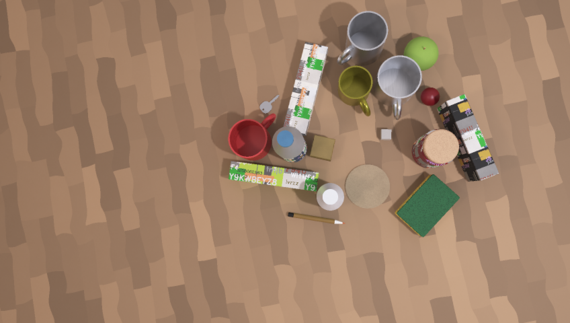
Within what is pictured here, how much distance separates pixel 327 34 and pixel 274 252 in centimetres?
50.1

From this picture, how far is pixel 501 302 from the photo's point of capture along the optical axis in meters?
1.000

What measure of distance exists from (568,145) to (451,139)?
0.301 metres

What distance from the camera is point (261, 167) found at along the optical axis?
3.377 ft

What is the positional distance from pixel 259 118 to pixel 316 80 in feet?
0.510

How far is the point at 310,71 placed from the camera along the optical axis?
1.033 metres

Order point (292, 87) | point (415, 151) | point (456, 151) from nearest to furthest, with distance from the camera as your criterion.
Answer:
point (456, 151) < point (415, 151) < point (292, 87)

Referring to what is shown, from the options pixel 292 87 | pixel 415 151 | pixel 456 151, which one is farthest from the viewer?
pixel 292 87

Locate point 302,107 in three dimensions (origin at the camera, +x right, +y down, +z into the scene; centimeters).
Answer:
(3.7, -11.7, 103.0)

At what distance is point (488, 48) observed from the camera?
3.406 feet

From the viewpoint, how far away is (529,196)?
1.009m

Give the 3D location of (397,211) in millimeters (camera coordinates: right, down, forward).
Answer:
(237, 106, 1004)

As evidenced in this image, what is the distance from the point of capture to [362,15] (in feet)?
3.175

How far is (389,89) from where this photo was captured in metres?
1.048

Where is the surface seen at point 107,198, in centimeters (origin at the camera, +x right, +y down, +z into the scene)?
(-40.7, 8.6, 109.4)

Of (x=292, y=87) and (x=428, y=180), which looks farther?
(x=292, y=87)

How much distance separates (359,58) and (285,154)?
278 mm

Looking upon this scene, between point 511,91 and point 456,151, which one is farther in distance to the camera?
point 511,91

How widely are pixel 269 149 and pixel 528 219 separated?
57.1 cm

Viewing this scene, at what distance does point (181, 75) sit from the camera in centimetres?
109.8

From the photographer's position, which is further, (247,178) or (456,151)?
(247,178)

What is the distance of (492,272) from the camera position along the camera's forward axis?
3.299ft

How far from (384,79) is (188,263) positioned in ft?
1.957
